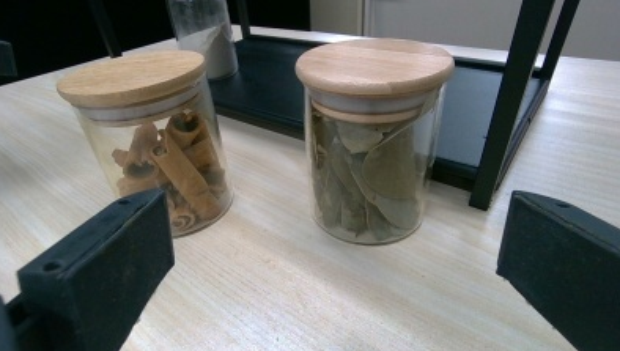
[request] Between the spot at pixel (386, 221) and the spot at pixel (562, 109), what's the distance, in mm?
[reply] approx. 222 millimeters
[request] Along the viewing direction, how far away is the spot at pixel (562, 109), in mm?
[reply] approx. 280 millimeters
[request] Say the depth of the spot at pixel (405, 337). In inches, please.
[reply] approx. 5.0 inches
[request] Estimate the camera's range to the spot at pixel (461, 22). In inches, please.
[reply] approx. 57.6 inches
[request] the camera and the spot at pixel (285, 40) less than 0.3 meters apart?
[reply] no
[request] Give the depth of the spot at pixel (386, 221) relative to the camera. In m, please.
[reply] approx. 0.156 meters
